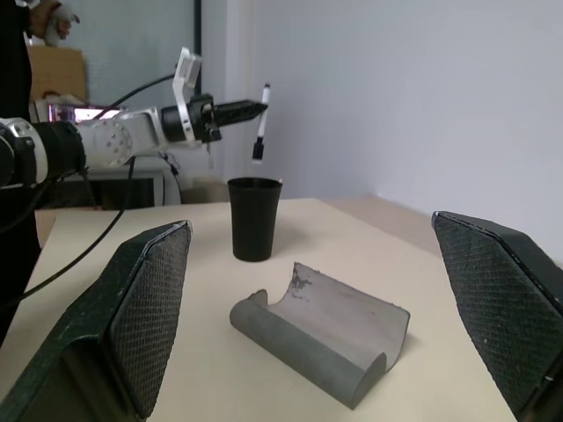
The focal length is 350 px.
Checking: how far is the point at (381,377) from my camera right now? A rough figure will do.
Answer: Around 12 inches
Checking: how far is the point at (62,222) from my camera right now? A rough figure will do.
Answer: Around 25 inches
Checking: how far is the point at (321,377) from my camera right now? A rough figure will do.
Answer: Around 11 inches
Checking: how far is the point at (231,106) from my camera right now? A rough figure will do.
Answer: Around 19 inches
Checking: how far is the point at (382,398) from my camera right now? A rough figure will do.
Answer: Around 11 inches
Checking: how far is the point at (117,371) from my camera right now? A rough figure will do.
Answer: Around 2 inches
I'm checking: the point at (522,371) further than 1 inch from the camera? True or false?
Answer: True
